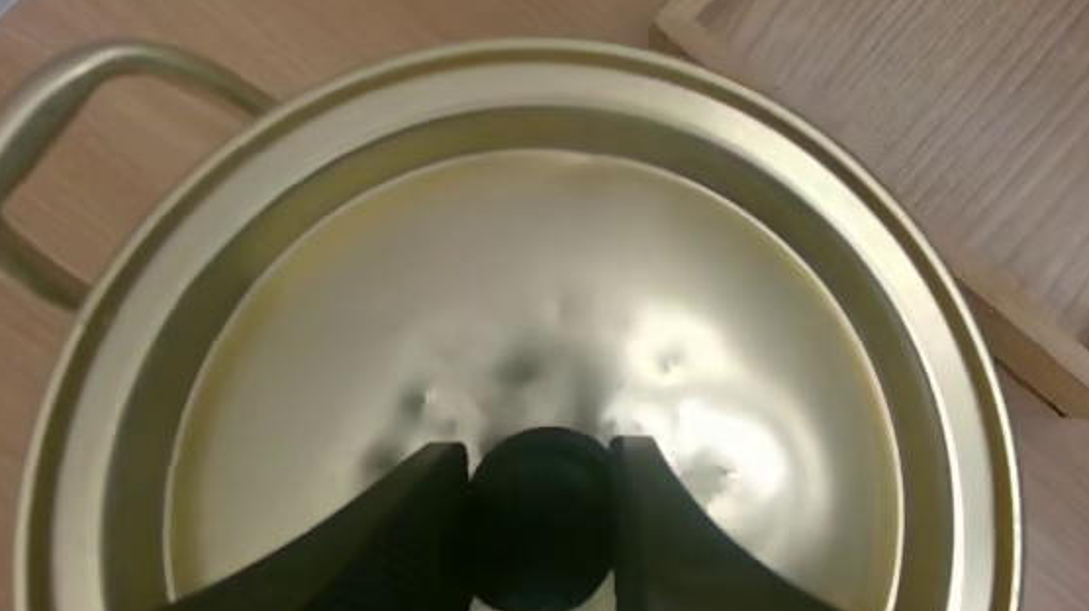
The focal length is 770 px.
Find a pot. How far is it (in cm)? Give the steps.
Location: (471, 241)
Edge pixels: (74, 321), (1008, 430)
Span in the image = √((1008 - 74)² + (430 - 321)²) = 940 px
Actual span ≈ 16.3 cm
Distance from the camera = focal length · actual span / span in the image = 770 · 16.3 / 940 = 13.4 cm
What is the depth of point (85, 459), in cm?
12.5
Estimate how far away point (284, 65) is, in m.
0.215
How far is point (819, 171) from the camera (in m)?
0.146
